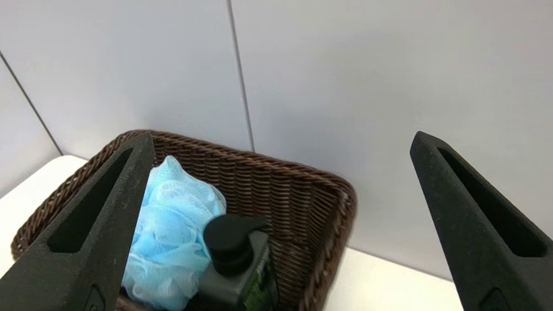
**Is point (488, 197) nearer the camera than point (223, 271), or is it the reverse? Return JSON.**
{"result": "point (488, 197)"}

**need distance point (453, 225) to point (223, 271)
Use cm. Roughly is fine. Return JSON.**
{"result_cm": 19}

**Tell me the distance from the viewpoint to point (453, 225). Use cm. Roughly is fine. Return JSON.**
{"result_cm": 10}

